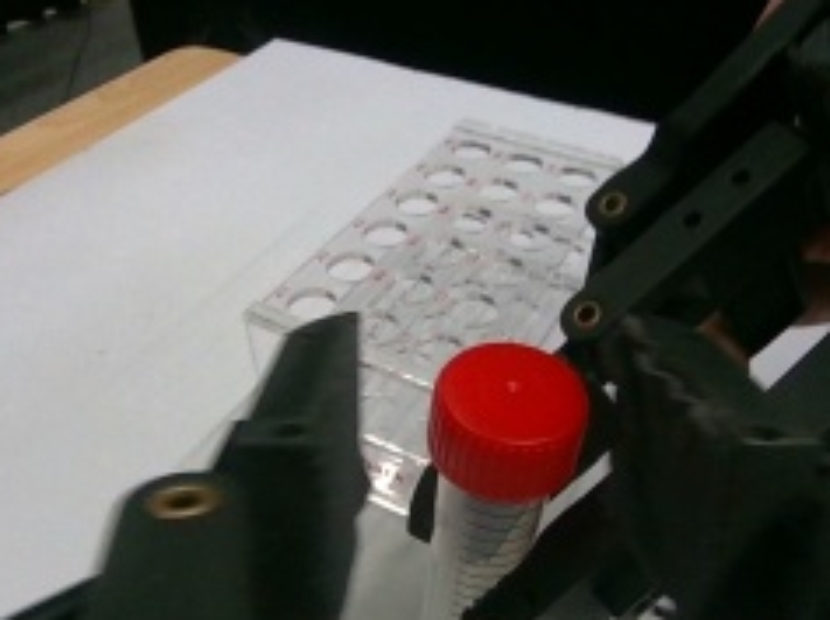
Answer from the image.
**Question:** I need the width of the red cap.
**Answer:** 0.020 meters

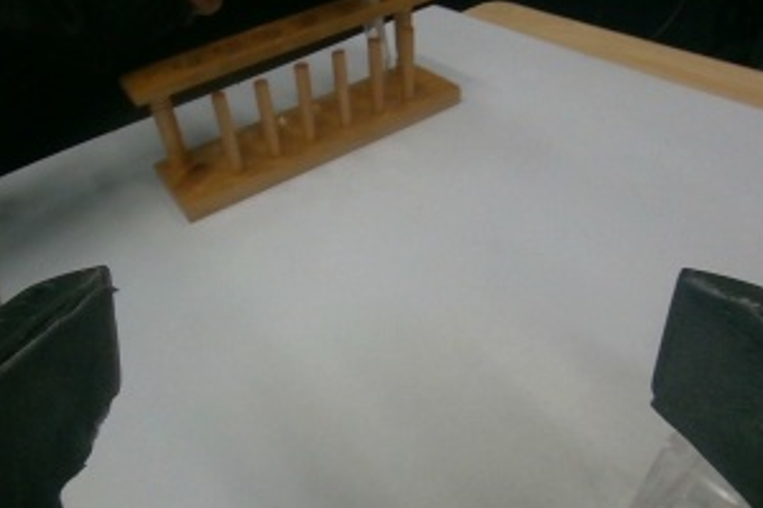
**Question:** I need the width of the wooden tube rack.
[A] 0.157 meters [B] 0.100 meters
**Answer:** [B] 0.100 meters

